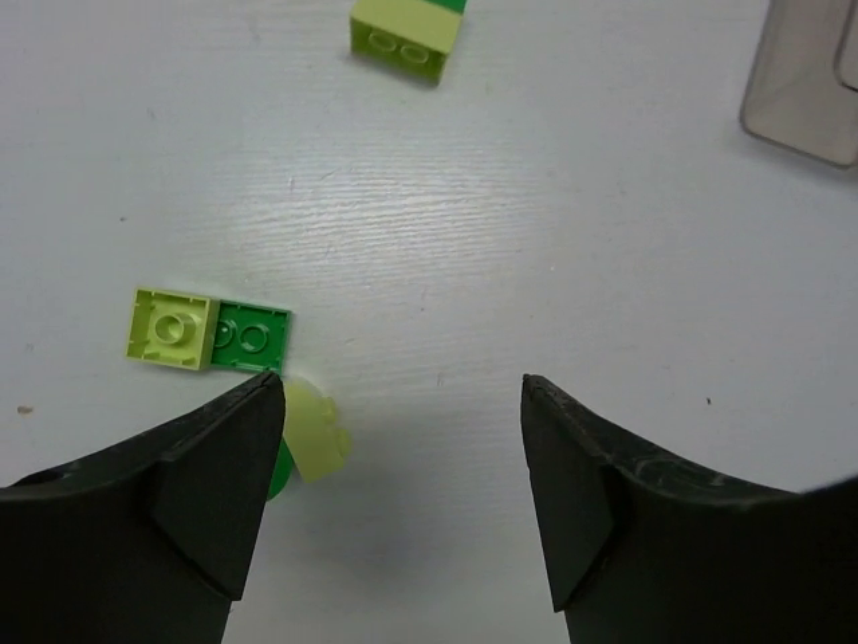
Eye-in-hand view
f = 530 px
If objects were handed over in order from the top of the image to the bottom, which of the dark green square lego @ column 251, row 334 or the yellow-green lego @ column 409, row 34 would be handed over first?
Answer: the yellow-green lego
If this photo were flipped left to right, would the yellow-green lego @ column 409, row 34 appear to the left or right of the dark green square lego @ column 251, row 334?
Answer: left
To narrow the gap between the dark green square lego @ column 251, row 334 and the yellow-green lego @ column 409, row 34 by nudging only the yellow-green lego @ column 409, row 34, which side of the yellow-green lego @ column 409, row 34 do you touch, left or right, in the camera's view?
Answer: right
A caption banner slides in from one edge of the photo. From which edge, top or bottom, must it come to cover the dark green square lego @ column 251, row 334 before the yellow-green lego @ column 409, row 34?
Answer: bottom
